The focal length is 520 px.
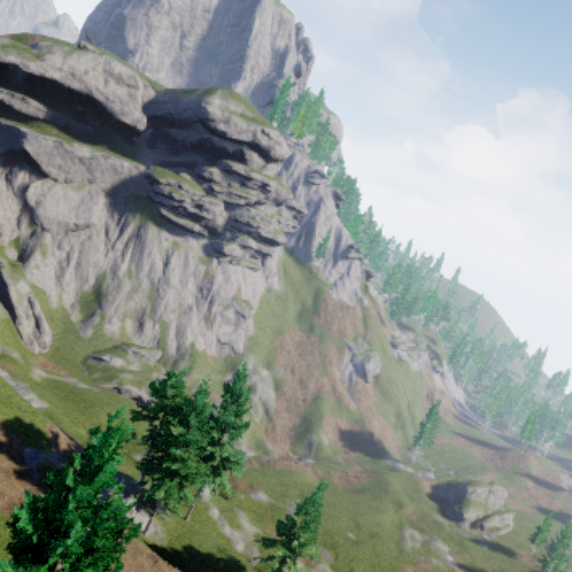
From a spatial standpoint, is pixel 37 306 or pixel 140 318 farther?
pixel 140 318

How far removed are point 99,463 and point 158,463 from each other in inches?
1102

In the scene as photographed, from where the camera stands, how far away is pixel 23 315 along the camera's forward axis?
6613 cm

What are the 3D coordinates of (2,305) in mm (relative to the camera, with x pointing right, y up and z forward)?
(-33025, -2704, 64623)

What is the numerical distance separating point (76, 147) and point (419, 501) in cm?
7248

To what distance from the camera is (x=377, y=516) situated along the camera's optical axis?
67.7 meters

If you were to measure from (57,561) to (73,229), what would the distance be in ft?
233

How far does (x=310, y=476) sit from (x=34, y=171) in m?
57.9

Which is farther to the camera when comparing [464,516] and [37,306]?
[464,516]

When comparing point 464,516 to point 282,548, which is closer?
point 282,548

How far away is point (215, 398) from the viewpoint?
259 ft

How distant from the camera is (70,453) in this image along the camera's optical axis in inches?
1669

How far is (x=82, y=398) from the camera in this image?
61469 millimetres

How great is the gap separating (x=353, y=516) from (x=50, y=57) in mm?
74650

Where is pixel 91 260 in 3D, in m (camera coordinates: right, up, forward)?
(-27.98, 3.28, 79.22)

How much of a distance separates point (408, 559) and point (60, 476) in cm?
5918

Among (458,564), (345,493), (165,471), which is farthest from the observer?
(345,493)

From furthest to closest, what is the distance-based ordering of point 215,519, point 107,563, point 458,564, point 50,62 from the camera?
point 50,62
point 458,564
point 215,519
point 107,563

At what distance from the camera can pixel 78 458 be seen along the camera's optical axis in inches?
470

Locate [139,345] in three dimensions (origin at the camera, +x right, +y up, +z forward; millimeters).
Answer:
(-20944, -9121, 77335)

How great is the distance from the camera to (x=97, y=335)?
246ft

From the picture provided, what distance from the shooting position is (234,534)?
1938 inches

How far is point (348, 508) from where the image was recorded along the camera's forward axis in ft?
219
